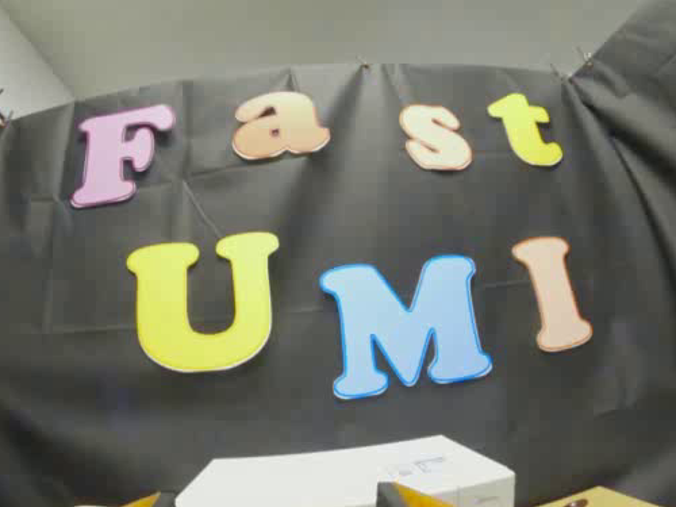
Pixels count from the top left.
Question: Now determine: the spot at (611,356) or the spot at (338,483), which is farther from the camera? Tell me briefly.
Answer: The spot at (611,356) is farther.

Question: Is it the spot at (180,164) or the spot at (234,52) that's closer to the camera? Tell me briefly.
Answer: The spot at (180,164) is closest.

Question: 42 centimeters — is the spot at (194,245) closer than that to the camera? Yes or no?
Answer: No.

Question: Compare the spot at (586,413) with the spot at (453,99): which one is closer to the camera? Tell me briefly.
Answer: That's the spot at (586,413).

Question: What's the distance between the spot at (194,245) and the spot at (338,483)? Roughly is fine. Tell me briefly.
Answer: 67 centimeters

